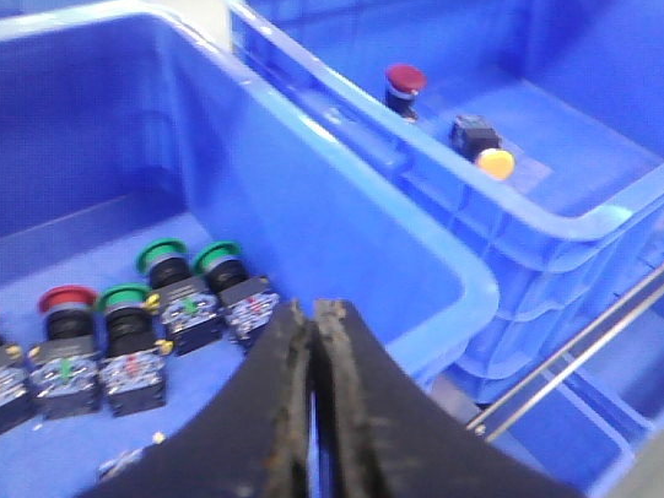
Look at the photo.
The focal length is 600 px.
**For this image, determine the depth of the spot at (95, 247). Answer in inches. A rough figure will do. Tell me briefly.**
The spot at (95, 247) lies at roughly 18 in from the camera.

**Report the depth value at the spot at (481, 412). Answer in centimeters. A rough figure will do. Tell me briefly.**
Along the camera's viewing axis, the spot at (481, 412) is 39 cm out.

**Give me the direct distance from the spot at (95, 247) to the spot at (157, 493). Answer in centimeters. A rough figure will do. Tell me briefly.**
The straight-line distance between the spot at (95, 247) and the spot at (157, 493) is 43 cm.

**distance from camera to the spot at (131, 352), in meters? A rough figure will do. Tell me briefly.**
The spot at (131, 352) has a depth from the camera of 0.37 m.

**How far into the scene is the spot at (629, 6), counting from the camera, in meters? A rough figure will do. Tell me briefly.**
Along the camera's viewing axis, the spot at (629, 6) is 0.62 m out.

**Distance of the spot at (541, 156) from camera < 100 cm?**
Yes

